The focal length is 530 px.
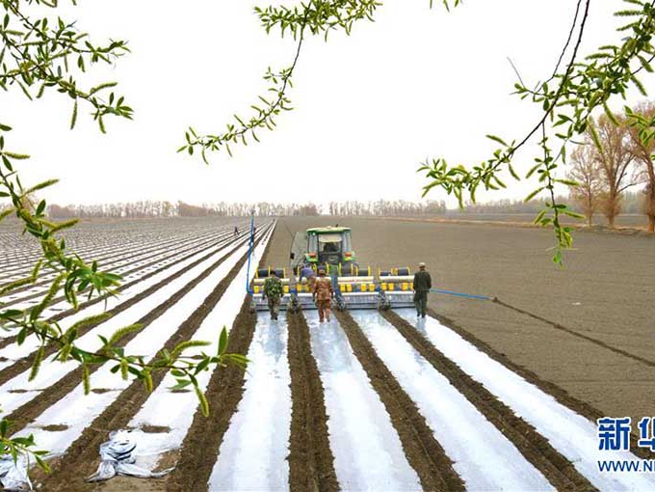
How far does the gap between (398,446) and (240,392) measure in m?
3.78

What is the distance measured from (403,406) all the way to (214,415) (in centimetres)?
337

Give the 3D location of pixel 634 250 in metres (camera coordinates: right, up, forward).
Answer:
(22.71, -0.33, 39.44)

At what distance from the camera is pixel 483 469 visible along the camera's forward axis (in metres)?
7.35

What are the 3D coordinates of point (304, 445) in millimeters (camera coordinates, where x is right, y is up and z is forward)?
(-343, -3024, 8127)

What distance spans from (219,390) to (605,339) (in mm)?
10344

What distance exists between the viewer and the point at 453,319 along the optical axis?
17.1m

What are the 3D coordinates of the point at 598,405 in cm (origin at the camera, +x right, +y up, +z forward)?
(485, -285, 953)

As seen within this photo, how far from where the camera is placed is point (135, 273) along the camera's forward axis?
104 feet

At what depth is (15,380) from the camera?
11607 millimetres

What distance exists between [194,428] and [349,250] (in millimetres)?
15201

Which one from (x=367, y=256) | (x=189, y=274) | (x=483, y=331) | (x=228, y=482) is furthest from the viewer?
(x=367, y=256)

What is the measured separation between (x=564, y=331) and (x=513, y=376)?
5020mm

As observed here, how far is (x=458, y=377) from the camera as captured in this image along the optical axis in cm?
1133

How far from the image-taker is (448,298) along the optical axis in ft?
68.6

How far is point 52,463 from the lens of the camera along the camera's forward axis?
7646 mm

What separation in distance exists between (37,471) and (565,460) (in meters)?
7.41

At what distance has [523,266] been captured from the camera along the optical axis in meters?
31.0

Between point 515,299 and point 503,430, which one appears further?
point 515,299

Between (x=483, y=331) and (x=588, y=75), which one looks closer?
(x=588, y=75)

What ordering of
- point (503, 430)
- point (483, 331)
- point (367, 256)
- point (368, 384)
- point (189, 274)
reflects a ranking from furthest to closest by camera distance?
point (367, 256) → point (189, 274) → point (483, 331) → point (368, 384) → point (503, 430)

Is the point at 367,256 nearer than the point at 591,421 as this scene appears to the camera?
No

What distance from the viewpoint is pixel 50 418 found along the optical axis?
371 inches
